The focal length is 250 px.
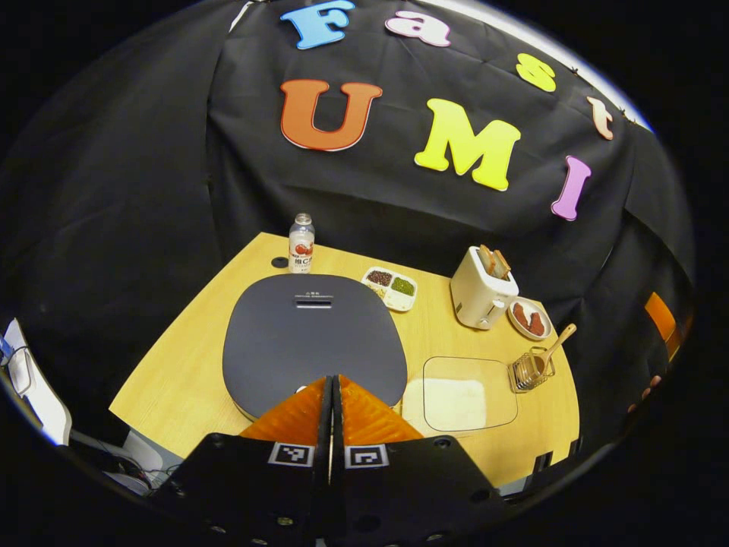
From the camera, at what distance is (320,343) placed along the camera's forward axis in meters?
0.243

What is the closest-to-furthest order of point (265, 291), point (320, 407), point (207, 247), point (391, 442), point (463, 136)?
point (391, 442)
point (320, 407)
point (265, 291)
point (463, 136)
point (207, 247)

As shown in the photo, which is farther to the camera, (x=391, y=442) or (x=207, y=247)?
(x=207, y=247)

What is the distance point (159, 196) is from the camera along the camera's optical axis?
0.500m

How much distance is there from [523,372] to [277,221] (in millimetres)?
864

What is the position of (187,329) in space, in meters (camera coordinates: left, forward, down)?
(0.343, 0.367, 0.125)

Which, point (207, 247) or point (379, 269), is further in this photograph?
point (207, 247)

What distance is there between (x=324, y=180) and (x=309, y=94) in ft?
1.086

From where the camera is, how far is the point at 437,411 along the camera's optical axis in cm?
34.2

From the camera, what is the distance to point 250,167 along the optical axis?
64.9 cm

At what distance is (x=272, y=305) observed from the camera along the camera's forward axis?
27.1cm

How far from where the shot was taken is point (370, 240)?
80.8 cm

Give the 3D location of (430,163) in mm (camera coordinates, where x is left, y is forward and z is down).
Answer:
(-207, 653, -380)

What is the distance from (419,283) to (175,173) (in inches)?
33.22

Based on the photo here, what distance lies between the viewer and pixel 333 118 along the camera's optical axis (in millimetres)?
575

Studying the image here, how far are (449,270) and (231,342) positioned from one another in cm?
79.9

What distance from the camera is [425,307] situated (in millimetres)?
585

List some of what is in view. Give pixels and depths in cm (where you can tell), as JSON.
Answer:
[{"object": "small wire chopstick holder", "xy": [528, 370]}, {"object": "light wooden worktop", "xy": [187, 365], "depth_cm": 31.0}, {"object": "wooden spoon", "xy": [553, 348]}, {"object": "red label", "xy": [300, 244], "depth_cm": 50.2}]
